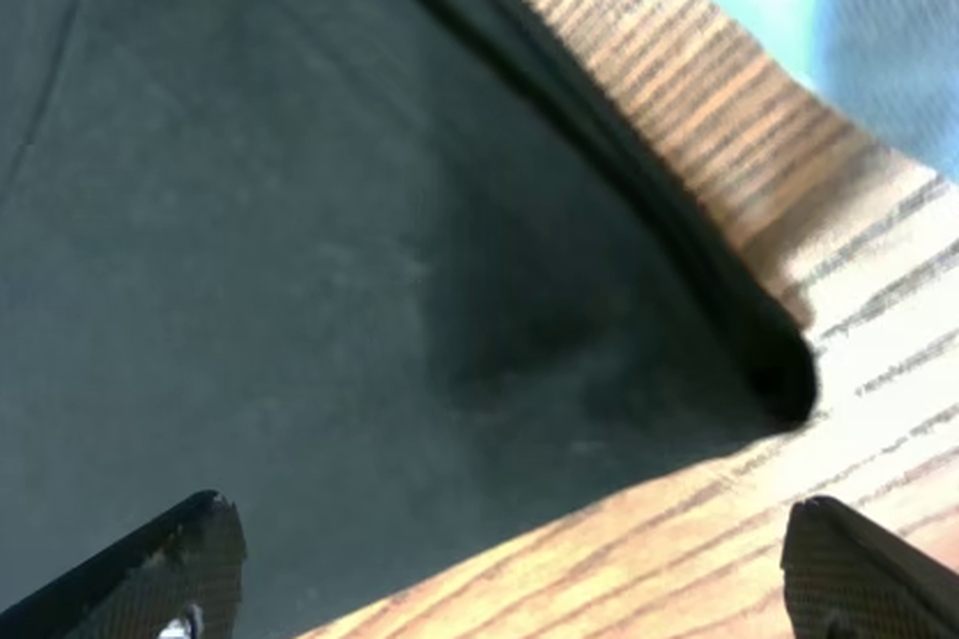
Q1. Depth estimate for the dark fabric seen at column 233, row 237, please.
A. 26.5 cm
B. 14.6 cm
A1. B

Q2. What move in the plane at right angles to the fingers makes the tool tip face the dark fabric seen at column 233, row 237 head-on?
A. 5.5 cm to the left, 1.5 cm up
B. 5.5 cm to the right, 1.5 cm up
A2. A

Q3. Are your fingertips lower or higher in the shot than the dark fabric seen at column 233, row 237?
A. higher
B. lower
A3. B

